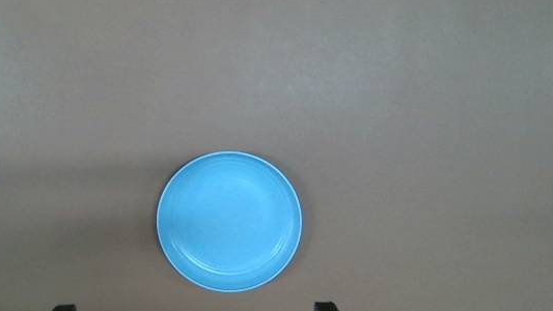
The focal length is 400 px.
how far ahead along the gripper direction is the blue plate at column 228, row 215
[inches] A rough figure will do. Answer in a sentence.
The blue plate is 16 in ahead.
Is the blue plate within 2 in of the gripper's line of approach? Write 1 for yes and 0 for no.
0
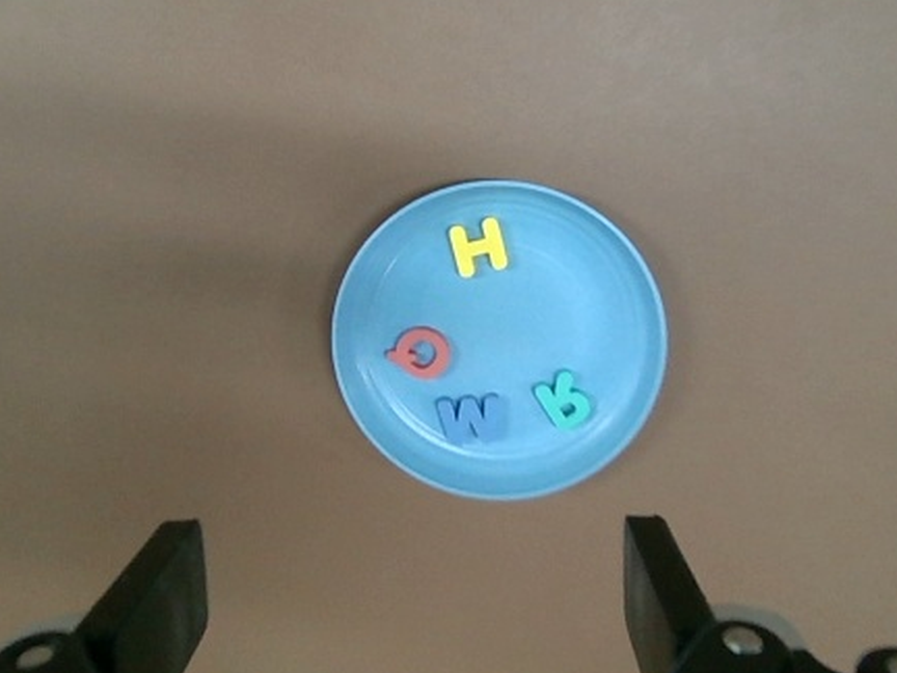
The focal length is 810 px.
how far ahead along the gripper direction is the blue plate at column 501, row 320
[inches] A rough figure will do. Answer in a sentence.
The blue plate is 13 in ahead.
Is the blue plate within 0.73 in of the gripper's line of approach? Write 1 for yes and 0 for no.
0
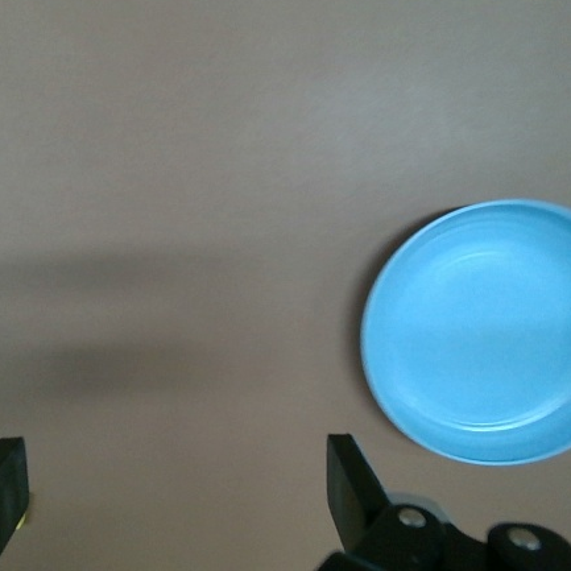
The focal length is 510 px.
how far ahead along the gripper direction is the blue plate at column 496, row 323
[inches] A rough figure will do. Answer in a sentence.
The blue plate is 8 in ahead.
